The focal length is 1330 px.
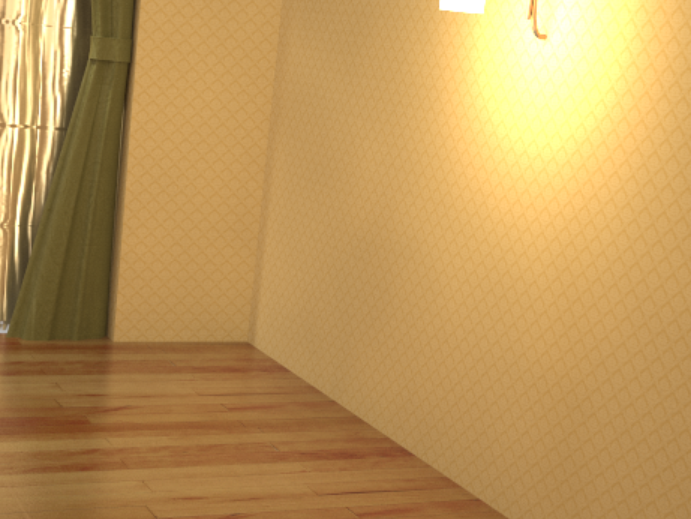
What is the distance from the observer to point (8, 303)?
4977 mm

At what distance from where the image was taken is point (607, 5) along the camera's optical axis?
332 centimetres

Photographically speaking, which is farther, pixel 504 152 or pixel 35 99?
pixel 35 99

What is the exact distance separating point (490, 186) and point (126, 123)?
5.64ft

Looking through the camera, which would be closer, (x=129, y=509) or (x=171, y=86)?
(x=129, y=509)

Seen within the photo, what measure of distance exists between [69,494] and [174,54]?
6.64ft

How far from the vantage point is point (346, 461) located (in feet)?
12.9

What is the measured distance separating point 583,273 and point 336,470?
975mm

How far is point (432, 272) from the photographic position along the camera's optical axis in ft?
13.2

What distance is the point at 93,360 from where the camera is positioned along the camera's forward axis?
4713 millimetres

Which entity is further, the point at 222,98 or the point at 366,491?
the point at 222,98

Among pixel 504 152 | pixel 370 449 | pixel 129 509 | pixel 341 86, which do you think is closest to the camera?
pixel 129 509

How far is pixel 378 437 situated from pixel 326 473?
44 centimetres

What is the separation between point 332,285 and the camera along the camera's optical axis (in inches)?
182

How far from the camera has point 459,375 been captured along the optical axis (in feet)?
12.7

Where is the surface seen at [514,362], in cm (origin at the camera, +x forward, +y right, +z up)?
(362, 46, -28)

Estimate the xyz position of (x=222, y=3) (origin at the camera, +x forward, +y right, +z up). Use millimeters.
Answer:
(4941, -456, 943)

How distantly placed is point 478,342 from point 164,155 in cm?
170

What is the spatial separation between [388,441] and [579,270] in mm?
1068

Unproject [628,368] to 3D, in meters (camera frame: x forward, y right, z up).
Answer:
(3.20, 0.67, -0.26)

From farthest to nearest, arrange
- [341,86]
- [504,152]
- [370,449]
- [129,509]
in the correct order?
[341,86] > [370,449] > [504,152] > [129,509]

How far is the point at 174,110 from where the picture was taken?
4941mm

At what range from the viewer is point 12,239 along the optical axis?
4938 millimetres
